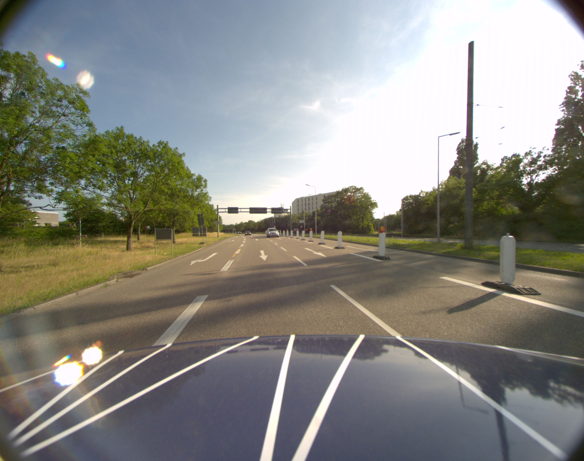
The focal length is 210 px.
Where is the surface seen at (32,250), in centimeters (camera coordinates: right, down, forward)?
(-1961, 133, 1541)

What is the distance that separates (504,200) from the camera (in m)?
29.0

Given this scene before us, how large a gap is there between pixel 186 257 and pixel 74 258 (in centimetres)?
548

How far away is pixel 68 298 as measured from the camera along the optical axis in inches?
206

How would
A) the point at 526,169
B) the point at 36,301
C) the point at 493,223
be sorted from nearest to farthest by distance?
1. the point at 36,301
2. the point at 493,223
3. the point at 526,169

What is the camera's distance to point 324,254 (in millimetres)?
12314

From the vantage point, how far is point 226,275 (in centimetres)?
763

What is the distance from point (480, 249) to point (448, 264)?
3.07m

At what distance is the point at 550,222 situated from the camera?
21.0 meters

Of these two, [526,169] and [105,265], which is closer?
[105,265]

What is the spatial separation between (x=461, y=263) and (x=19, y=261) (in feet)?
66.8

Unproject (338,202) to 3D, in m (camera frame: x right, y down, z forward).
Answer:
(12.89, -8.70, 58.68)

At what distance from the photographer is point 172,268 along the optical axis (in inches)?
375

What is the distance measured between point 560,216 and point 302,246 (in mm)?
26828

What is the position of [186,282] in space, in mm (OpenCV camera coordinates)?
(-3531, 1654, 6795)

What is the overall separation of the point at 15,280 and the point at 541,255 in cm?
2089

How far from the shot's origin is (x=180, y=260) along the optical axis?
1245cm

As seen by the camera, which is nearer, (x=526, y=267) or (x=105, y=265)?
(x=526, y=267)

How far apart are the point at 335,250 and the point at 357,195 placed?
143 feet

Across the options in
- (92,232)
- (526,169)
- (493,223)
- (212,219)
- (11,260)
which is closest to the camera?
(11,260)

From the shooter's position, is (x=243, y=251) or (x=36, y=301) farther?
(x=243, y=251)

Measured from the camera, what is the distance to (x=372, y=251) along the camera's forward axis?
12962mm

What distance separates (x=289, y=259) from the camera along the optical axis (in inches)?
427
